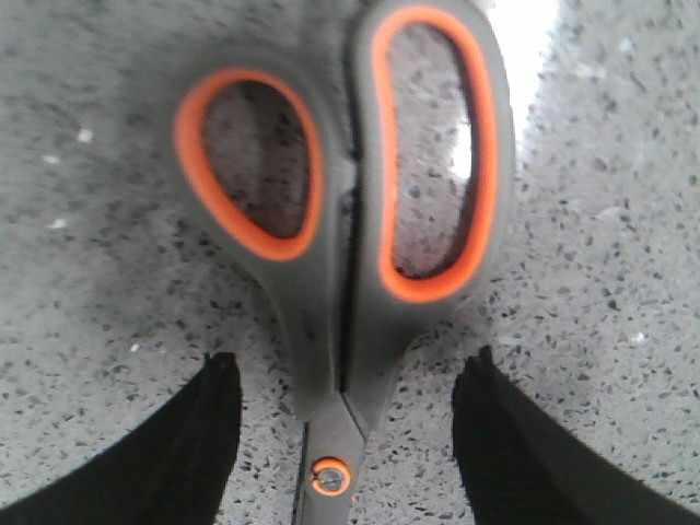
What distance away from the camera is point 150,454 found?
75mm

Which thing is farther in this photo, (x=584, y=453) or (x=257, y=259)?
(x=257, y=259)

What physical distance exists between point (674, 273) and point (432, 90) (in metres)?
0.07

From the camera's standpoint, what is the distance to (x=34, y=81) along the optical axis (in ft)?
0.42

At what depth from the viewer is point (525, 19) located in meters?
0.12

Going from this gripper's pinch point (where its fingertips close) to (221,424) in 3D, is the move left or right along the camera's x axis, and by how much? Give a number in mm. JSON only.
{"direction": "left", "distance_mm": 22}

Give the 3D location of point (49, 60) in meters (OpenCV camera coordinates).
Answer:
(-0.070, -0.042, 0.126)

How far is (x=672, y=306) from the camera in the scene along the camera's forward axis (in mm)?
136

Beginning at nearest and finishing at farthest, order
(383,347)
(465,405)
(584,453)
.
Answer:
(584,453) < (465,405) < (383,347)

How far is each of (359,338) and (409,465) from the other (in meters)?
0.05

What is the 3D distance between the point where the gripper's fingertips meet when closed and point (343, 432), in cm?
3.0

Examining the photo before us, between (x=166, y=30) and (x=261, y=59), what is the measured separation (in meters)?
0.03

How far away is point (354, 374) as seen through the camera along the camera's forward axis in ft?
0.44

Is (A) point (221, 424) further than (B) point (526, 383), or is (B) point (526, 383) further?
(B) point (526, 383)

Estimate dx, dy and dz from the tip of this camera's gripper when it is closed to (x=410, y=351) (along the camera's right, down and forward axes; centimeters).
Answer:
(1.6, -0.4, 2.7)

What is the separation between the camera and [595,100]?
0.406 feet

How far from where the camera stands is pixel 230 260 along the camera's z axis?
0.455 ft

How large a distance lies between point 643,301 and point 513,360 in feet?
0.12

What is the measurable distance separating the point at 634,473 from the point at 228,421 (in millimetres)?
117

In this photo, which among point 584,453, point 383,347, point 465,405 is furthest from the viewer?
point 383,347

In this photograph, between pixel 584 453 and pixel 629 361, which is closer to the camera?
pixel 584 453

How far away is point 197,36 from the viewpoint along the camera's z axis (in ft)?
0.41

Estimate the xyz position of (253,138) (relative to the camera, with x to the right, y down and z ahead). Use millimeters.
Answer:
(-23, -25, 129)

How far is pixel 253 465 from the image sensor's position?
15.6cm

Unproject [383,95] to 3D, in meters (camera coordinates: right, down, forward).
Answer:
(0.007, -0.032, 0.118)

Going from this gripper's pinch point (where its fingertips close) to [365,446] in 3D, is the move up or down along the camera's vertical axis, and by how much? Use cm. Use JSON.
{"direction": "down", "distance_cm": 2.2}

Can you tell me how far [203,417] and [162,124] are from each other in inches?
2.91
